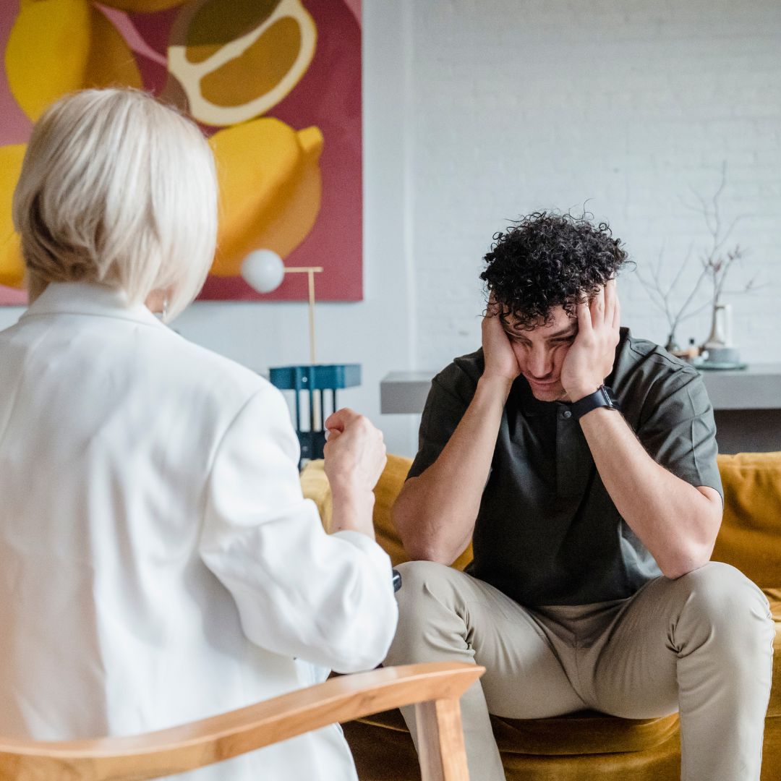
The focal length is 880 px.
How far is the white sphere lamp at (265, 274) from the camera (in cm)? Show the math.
Edges: (240, 271), (285, 271)
Physical size ≈ 20.7 cm
Apparent size = 285 - 240 = 45 px
Distance from the camera = focal length * physical size / apparent size = 880 * 20.7 / 45 = 404.8 cm
